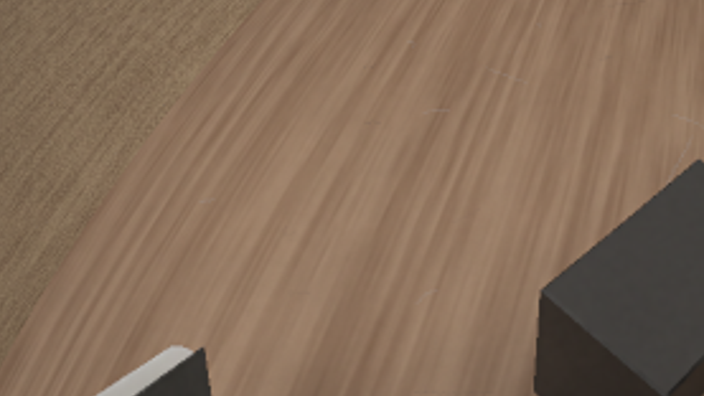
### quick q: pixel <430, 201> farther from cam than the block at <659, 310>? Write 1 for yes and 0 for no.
1

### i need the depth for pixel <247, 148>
About 25.9 cm.

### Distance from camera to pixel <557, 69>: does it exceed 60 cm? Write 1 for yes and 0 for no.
0

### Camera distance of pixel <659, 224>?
About 13.5 cm.

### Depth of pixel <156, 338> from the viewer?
About 20.9 cm.

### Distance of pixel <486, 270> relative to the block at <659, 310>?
About 8.2 cm.

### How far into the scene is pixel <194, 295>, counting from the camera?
About 21.7 cm.

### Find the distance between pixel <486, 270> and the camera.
About 20.1 cm.

